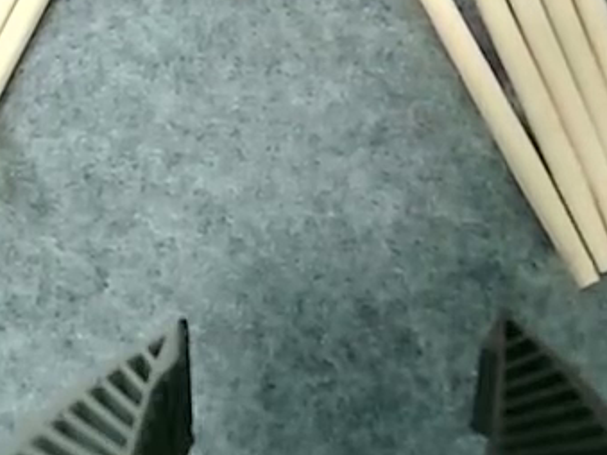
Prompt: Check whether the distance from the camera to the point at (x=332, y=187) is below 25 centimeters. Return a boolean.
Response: true

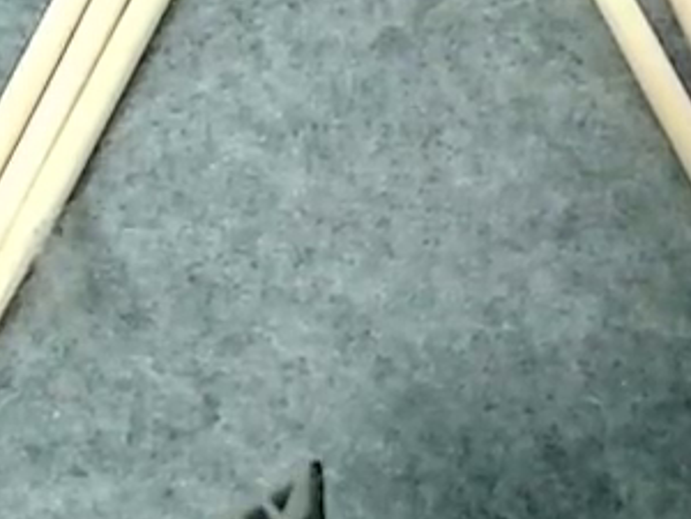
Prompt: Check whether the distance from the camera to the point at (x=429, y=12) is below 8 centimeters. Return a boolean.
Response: false

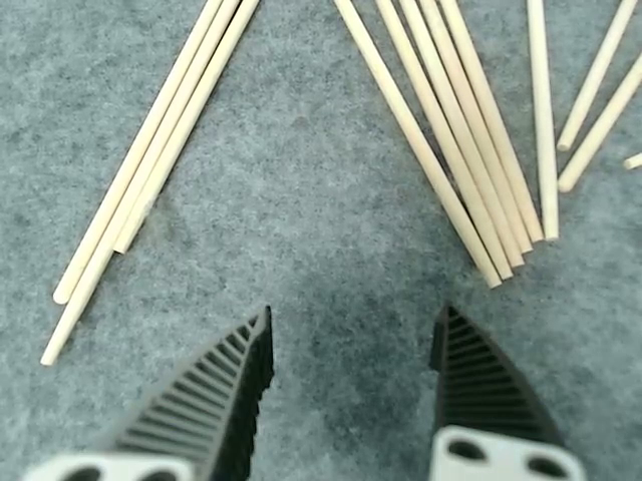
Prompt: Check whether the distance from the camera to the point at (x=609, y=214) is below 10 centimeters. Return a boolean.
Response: false

